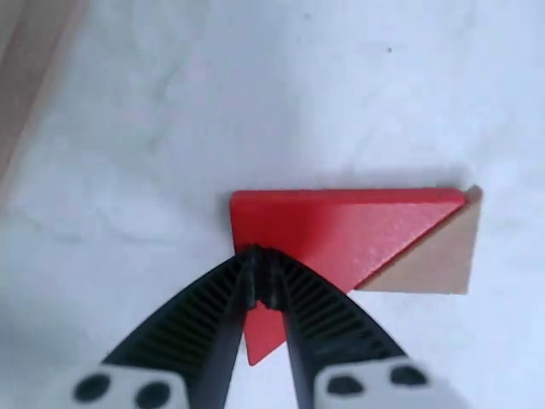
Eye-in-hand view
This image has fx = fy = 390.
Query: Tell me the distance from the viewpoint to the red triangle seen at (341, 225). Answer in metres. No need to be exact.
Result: 0.13
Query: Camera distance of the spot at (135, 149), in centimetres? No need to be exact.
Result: 13
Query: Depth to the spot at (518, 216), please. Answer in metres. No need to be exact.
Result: 0.13
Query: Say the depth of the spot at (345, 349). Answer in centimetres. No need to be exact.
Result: 9
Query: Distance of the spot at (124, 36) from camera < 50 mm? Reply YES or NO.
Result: NO.
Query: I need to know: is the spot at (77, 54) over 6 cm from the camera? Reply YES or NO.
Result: YES.
